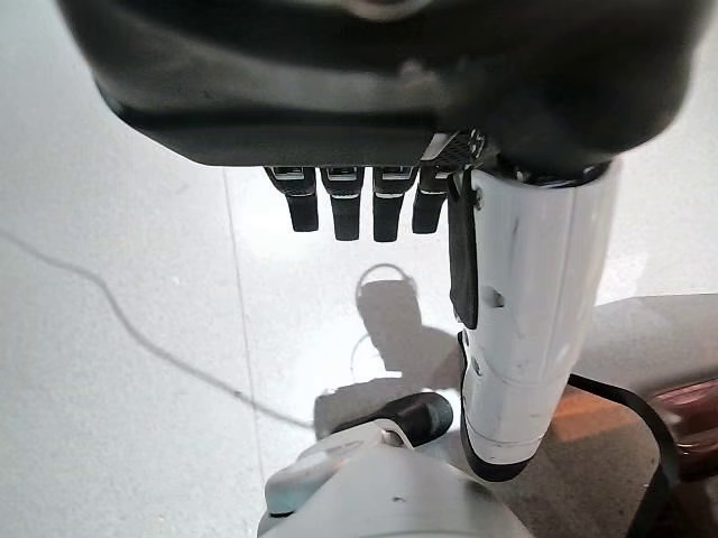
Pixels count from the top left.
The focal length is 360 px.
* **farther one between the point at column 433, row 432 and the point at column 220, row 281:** The point at column 220, row 281
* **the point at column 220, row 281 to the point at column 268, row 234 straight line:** 0.11 m
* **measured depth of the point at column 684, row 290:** 0.56 m
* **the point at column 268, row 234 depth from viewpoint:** 0.63 m
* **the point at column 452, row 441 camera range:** 0.53 m
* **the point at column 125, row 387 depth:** 0.58 m
